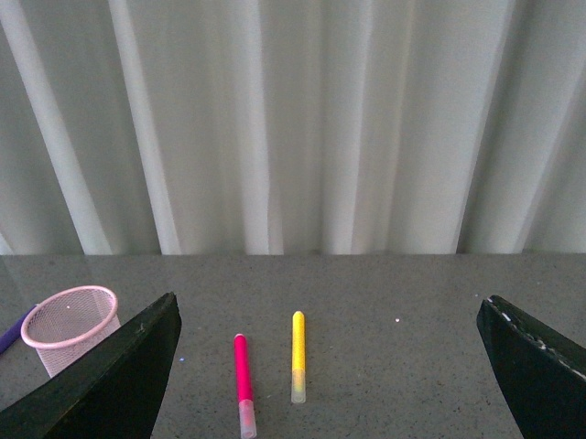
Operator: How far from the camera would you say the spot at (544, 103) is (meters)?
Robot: 0.519 meters.
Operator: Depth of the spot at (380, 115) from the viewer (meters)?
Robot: 0.551 meters.
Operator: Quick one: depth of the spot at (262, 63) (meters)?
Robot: 0.494 meters.
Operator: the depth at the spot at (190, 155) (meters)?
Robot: 0.586 meters.
